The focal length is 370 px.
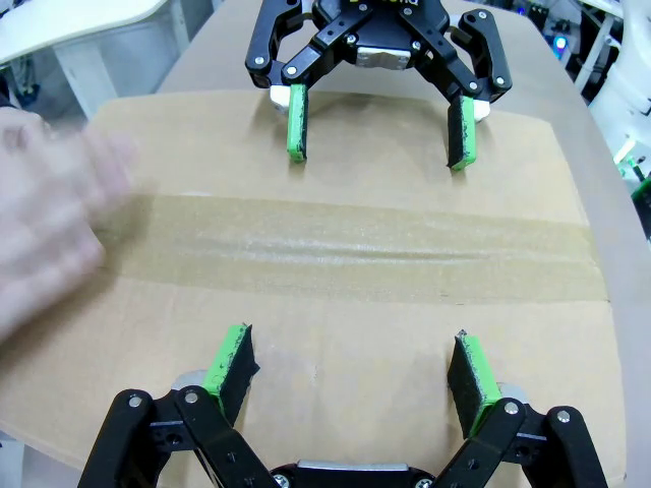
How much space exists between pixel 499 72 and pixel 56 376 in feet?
1.009

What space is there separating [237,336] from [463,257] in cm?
11.8

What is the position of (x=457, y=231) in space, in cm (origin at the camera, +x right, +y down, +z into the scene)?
(7.1, -1.0, 19.0)

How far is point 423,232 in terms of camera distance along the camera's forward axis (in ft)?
0.622

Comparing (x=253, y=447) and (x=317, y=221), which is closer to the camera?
(x=253, y=447)

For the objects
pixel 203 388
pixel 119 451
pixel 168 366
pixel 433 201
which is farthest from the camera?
pixel 433 201

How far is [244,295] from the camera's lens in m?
0.169

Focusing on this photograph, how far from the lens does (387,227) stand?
0.626ft

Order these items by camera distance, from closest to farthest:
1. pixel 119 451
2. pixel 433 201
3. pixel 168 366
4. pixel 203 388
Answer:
pixel 119 451 → pixel 203 388 → pixel 168 366 → pixel 433 201

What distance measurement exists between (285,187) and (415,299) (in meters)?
0.092

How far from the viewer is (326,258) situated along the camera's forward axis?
0.181m

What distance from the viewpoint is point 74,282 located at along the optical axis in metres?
0.163

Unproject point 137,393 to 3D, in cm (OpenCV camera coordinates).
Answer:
(-5.4, 4.2, 9.1)

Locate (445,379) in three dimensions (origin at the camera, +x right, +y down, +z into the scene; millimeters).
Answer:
(53, 58, 150)

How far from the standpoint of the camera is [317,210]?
194mm

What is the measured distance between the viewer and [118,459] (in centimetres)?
6.6

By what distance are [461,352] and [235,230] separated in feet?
0.404

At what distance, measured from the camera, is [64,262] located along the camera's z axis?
0.158 meters

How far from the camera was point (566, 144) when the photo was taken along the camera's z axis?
35.6 cm

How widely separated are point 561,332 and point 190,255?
19.5cm

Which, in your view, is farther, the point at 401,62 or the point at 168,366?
the point at 401,62

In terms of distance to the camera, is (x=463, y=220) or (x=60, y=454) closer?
(x=60, y=454)

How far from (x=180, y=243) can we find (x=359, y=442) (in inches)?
5.08
